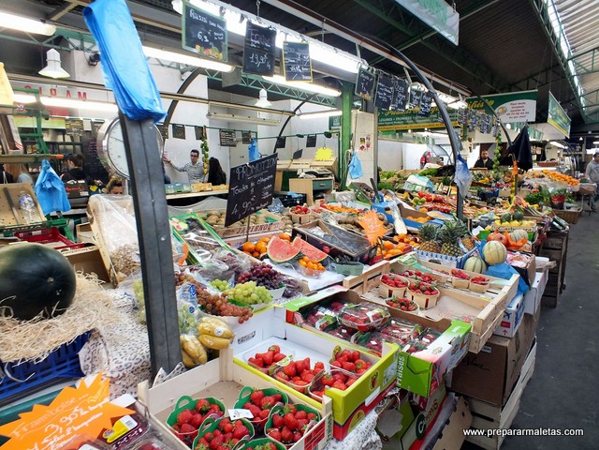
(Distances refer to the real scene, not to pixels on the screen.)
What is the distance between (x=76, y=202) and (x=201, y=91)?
608cm

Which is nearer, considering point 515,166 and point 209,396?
point 209,396

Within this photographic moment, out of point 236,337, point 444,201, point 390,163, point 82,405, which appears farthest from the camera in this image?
point 390,163

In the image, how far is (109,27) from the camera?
1.23m

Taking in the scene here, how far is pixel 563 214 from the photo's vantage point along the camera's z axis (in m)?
8.45

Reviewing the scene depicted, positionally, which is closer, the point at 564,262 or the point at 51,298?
the point at 51,298

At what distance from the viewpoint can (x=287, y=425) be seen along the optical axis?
4.45 feet

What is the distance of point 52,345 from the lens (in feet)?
4.43

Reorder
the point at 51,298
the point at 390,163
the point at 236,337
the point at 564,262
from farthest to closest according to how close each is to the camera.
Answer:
the point at 390,163 → the point at 564,262 → the point at 236,337 → the point at 51,298

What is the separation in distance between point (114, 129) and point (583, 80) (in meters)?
22.2

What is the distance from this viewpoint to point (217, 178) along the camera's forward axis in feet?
30.3

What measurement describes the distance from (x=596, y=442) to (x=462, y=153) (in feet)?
53.0

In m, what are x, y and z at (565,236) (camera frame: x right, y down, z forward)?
(4.13, 0.18, 5.59)

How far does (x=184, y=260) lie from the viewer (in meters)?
2.53

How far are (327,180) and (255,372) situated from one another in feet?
19.2

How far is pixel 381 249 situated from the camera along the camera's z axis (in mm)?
3830

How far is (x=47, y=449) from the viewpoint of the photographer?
109 centimetres

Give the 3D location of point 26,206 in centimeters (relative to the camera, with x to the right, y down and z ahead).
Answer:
(-279, -19, 369)

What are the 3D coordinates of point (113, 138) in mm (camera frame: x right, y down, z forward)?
(-980, -457, 1902)

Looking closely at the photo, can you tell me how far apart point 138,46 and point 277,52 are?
5.49 m

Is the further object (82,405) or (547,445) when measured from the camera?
(547,445)

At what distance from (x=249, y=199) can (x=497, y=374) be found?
2320 mm

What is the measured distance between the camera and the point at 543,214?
598 centimetres
